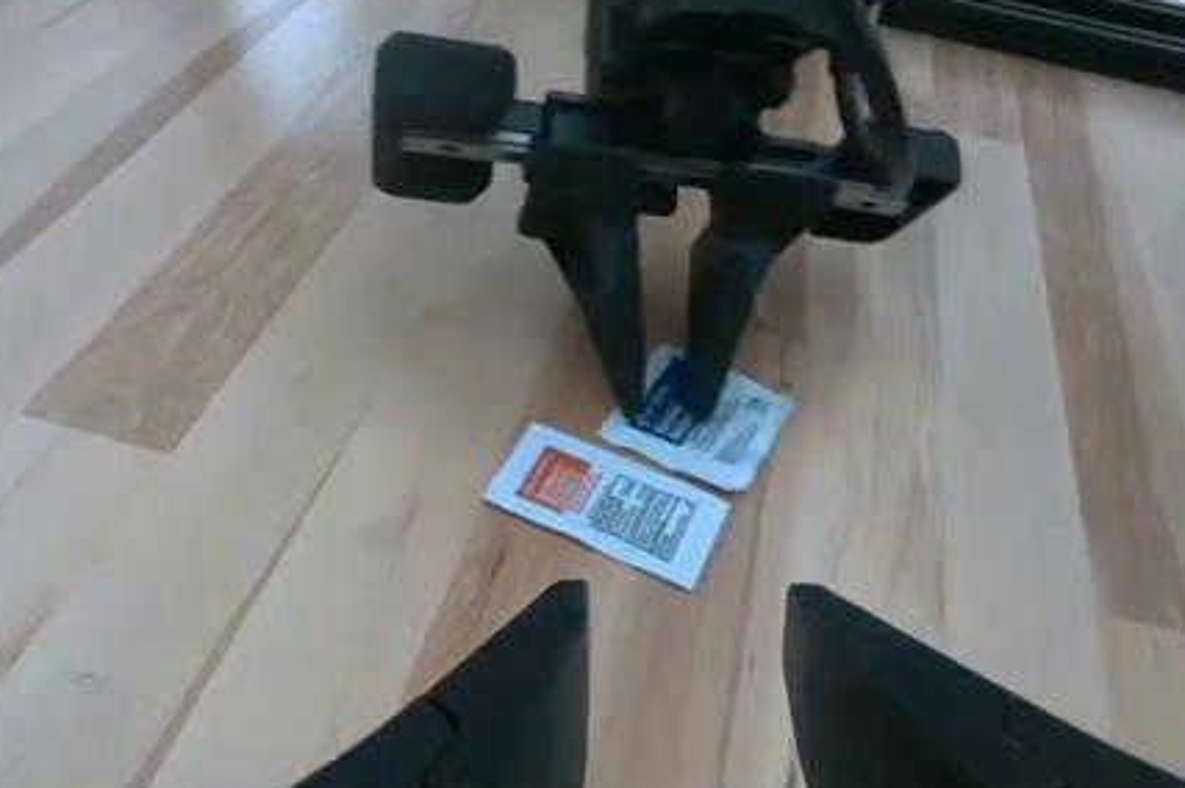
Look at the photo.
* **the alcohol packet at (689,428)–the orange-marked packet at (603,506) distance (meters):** 0.043
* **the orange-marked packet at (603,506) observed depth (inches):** 10.1
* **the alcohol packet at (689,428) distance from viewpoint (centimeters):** 28.0
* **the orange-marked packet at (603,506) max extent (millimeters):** 64
